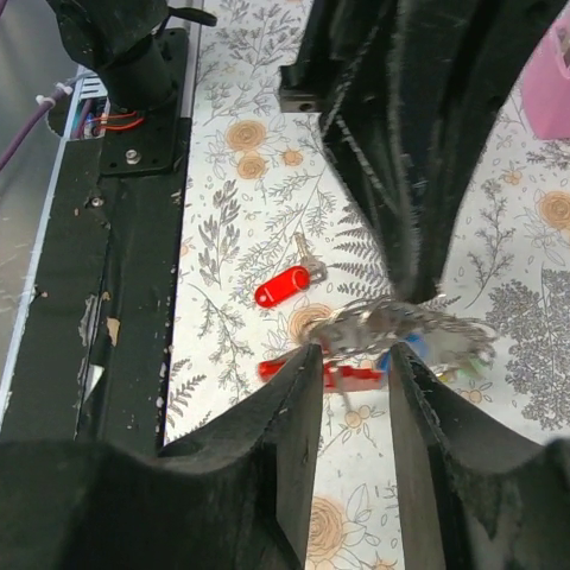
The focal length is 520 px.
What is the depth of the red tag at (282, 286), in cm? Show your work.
Actual size ≈ 4.8 cm
Endpoints: (256, 300), (307, 273)
Apparent size = sqrt((307 - 256)^2 + (300 - 273)^2) = 58 px
Depth = focal length * actual size / apparent size = 520 * 4.8 / 58 = 43.0 cm
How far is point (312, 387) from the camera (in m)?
0.120
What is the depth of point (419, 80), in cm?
15.8
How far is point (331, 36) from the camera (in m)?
0.180
